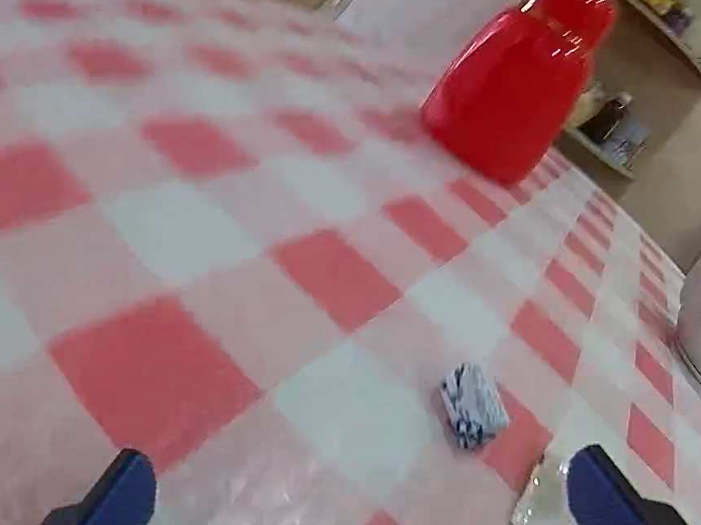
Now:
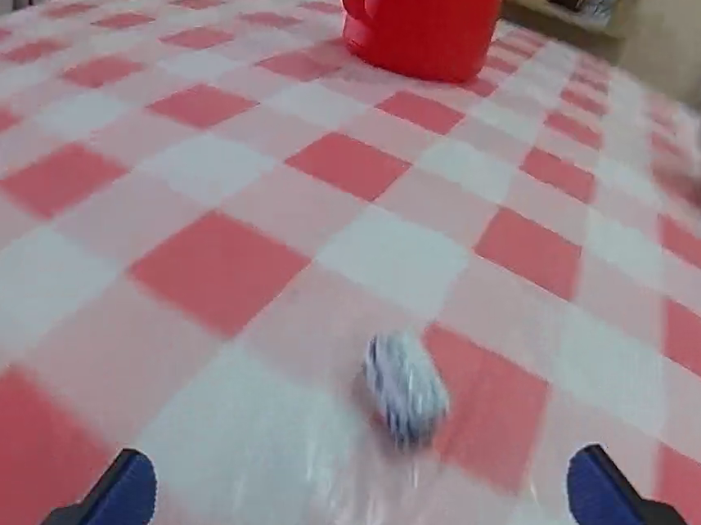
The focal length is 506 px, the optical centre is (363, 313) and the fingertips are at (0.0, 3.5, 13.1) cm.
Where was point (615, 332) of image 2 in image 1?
[597, 418]
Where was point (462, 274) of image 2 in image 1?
[500, 341]
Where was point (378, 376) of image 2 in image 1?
[459, 389]
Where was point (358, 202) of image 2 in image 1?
[433, 261]
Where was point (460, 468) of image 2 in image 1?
[497, 475]
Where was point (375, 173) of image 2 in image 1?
[442, 242]
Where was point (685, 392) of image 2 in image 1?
[640, 477]
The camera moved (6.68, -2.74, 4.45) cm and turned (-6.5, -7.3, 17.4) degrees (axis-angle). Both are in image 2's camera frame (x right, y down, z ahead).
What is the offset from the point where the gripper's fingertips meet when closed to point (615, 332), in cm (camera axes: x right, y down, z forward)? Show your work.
In image 1: (597, 418)
Lens distortion: too large to triangulate
Estimated depth ≈ 22.4 cm
Right of the camera ≈ 12.3 cm
Down from the camera ≈ 0.9 cm
From the fingertips = (right, down, depth) − fingertips = (12.3, 0.9, 22.4) − (0.0, 3.5, 13.1) = (12.3, -2.6, 9.3) cm
Between the fingers? no
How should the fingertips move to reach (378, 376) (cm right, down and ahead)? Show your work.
In image 1: (459, 389)
Lens distortion: small
With the camera's turn undone = (459, 389) rotated by (6.5, 7.3, -17.4) degrees = (536, 291)
Shift in x = 536 − 378 = 158 px
Pixels from centre = 536 − 363 = 173 px
Depth = (focal length × move right − pixels from centre × move ahead) ÷ shift = (506 × 6.68 − 173 × 4.45) ÷ 158 = (3380.08 − 769.85) ÷ 158 = 2610.23 ÷ 158 = 16.5 cm
Right of the camera = (x − centre x) × depth ÷ focal length = (378 − 363) × 16.5 ÷ 506 = 0.5 cm
Down from the camera = (y − centre y) × depth ÷ focal length = (376 − 313) × 16.5 ÷ 506 = 2.1 cm
From the fingertips = (right, down, depth) − fingertips = (0.5, 2.1, 16.5) − (0.0, 3.5, 13.1) = (0.5, -1.4, 3.4) cm
Between the fingers? no
